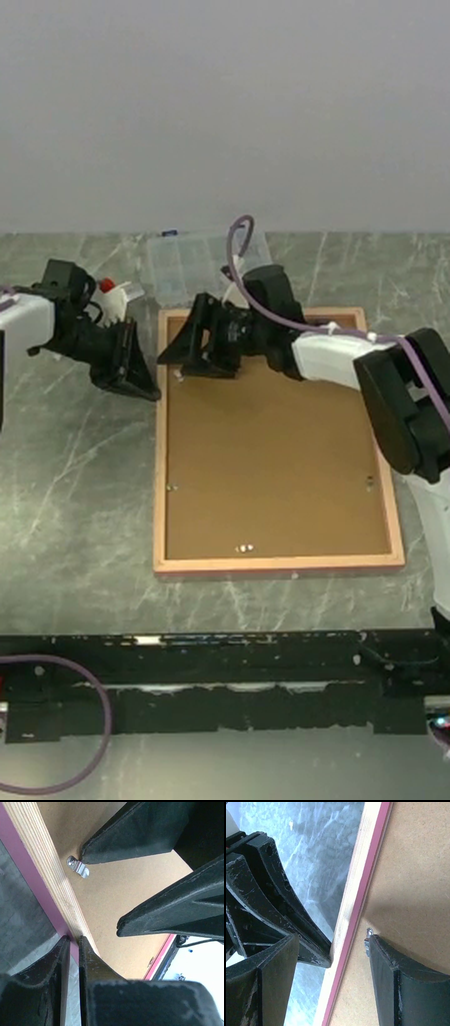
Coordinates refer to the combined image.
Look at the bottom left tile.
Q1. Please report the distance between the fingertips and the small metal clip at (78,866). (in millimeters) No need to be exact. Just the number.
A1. 52

